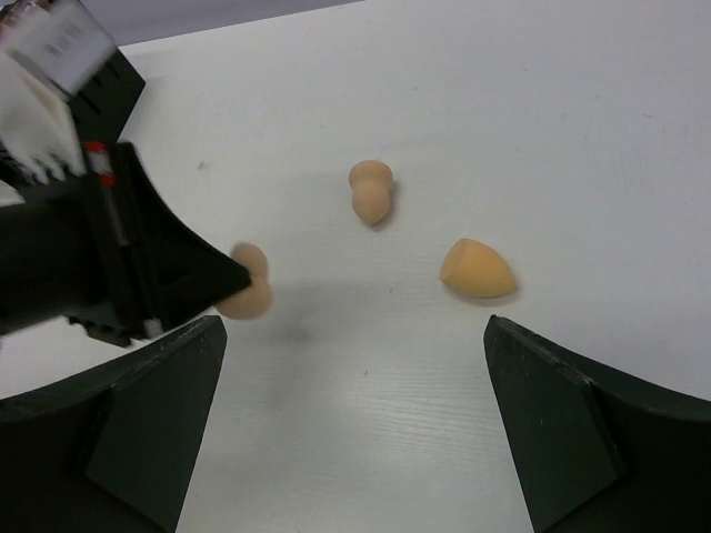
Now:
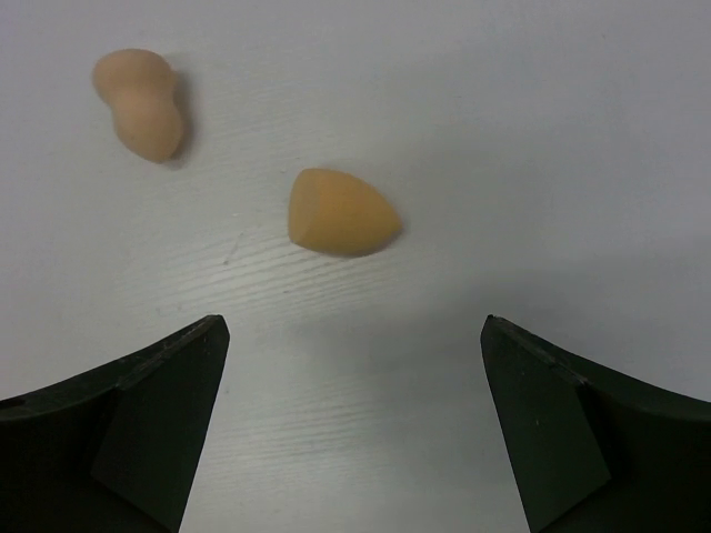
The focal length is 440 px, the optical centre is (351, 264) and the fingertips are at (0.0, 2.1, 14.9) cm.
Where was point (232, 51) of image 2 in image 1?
[430, 175]
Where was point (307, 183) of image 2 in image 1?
[461, 245]
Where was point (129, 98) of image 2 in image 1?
[367, 183]
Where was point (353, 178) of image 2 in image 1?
[491, 249]
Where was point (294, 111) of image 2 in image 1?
[460, 212]
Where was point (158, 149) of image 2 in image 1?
[373, 214]
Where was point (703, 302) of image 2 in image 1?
out of view
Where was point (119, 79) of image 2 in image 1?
[363, 173]
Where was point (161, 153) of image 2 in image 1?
[373, 218]
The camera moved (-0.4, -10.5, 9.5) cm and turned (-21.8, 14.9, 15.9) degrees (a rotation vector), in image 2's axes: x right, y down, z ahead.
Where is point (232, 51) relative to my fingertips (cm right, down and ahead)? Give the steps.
Match in image 1: (430, 175)
Lens distortion: small
Corrected for the turn = (430, 175) rotated by (21.8, -14.9, -15.9) degrees = (260, -27)
Parallax in y = -27 - 51 = -78 px
Pixels from centre = -27 - 264 = -291 px
Depth = (focal length · move down - pixels from centre · move ahead) / parallax = (440 · (-10.5) - (-291) · 9.5) / (-78) = (-4620 - (-2764.5)) / (-78) = -1855.5 / (-78) = 23.8 cm
Right of the camera ≈ -6.5 cm
Down from the camera ≈ -11.7 cm
Offset = (right, down, depth) - fingertips = (-6.5, -11.7, 23.8) - (0.0, 2.1, 14.9) = (-6.5, -13.8, 8.9) cm
If I closed now, would that point be between the fingertips? no
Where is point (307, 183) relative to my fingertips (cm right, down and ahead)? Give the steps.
Match in image 1: (461, 245)
Lens distortion: small
Corrected for the turn = (461, 245) rotated by (21.8, -14.9, -15.9) degrees = (315, 54)
Parallax in y = 54 - 183 = -129 px
Pixels from centre = 54 - 264 = -210 px
Depth = (focal length · move down - pixels from centre · move ahead) / parallax = (440 · (-10.5) - (-210) · 9.5) / (-129) = (-4620 - (-1995)) / (-129) = -2625 / (-129) = 20.3 cm
Right of the camera = (x - centre x) · depth / focal length = (307 - 351) · 20.3 / 440 = -2.0 cm
Down from the camera = (y - centre y) · depth / focal length = (183 - 264) · 20.3 / 440 = -3.7 cm
Offset = (right, down, depth) - fingertips = (-2.0, -3.7, 20.3) - (0.0, 2.1, 14.9) = (-2.0, -5.8, 5.4) cm
If I closed now, would that point be between the fingertips? no
